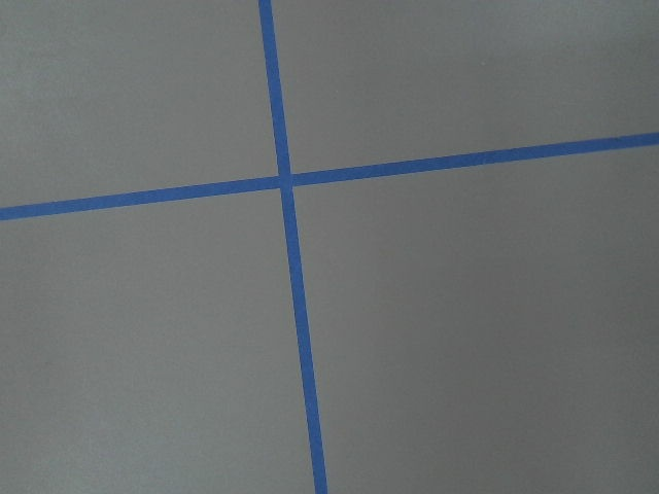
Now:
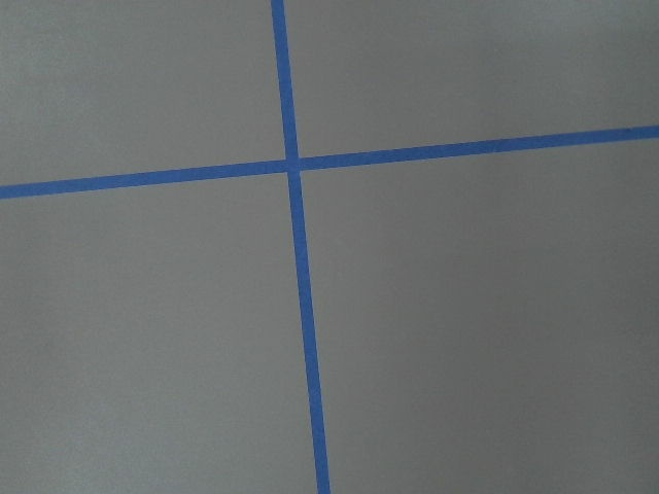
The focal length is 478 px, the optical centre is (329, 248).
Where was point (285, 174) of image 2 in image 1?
[278, 190]
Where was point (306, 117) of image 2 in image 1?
[298, 134]
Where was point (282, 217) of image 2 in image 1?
[276, 233]
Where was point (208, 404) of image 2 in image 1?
[206, 419]
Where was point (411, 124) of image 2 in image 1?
[401, 138]
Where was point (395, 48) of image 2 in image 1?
[384, 64]
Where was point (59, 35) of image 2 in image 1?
[54, 59]
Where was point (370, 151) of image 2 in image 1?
[361, 166]
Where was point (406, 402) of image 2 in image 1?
[402, 414]
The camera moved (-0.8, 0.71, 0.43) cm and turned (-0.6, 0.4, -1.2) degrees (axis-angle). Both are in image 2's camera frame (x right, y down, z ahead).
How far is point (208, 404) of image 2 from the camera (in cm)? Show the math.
In image 1: (206, 419)
Lens distortion: small
Corrected for the turn = (206, 419) rotated by (0.6, -0.4, 1.2) degrees = (199, 411)
Parallax in x = 199 - 208 = -9 px, too small to triangulate
Estimated depth ~ 38.7 cm
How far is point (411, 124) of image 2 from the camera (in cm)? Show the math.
In image 1: (401, 138)
Lens distortion: small
Corrected for the turn = (401, 138) rotated by (0.6, -0.4, 1.2) degrees = (400, 134)
Parallax in x = 400 - 411 = -11 px
Pixels from centre = 400 - 329 = 71 px
Depth = (focal length * move right - pixels from centre * move ahead) / parallax = (478 * (-0.8) - 71 * 0.43) / (-11) = (-382.4 - 30.53) / (-11) = -412.93 / (-11) = 37.5 cm
